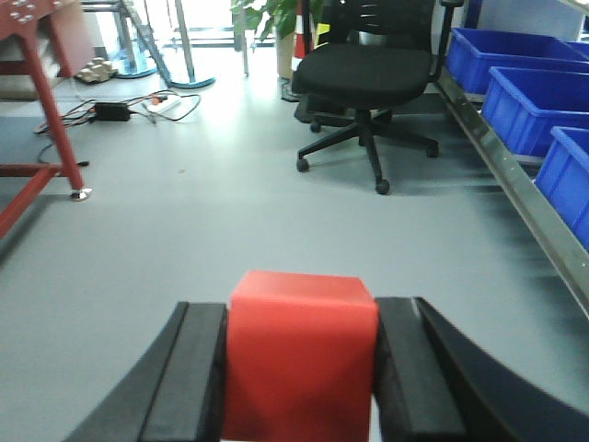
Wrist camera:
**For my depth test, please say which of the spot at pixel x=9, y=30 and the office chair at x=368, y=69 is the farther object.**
office chair at x=368, y=69

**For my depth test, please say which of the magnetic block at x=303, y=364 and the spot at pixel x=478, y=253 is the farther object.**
spot at pixel x=478, y=253

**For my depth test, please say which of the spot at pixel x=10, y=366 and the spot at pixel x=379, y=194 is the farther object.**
spot at pixel x=379, y=194

